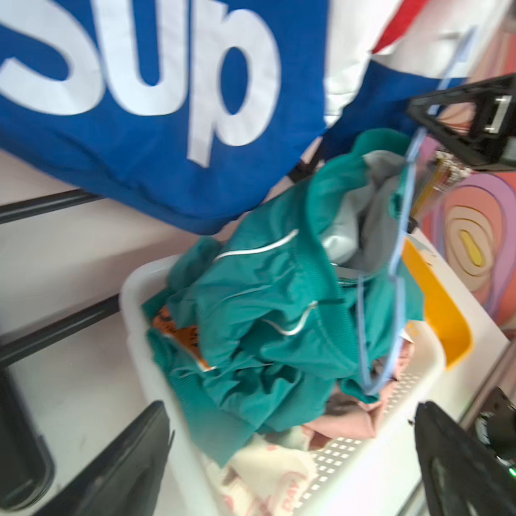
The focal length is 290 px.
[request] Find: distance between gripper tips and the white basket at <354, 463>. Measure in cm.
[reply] Looks like 23.0 centimetres.
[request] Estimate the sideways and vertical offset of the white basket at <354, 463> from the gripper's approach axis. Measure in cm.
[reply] Go 6.2 centimetres to the right and 19.9 centimetres down.
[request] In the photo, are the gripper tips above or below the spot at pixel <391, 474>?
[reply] In the photo, the gripper tips are above the spot at pixel <391, 474>.
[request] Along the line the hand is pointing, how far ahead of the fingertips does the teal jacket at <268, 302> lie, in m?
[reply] I'd say 0.121 metres.
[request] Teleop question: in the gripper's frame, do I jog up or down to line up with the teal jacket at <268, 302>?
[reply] For pointing at the teal jacket at <268, 302>, the required vertical shift in the gripper's own frame is down.
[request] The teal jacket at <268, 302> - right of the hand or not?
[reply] no
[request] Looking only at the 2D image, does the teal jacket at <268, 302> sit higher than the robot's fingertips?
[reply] Yes.
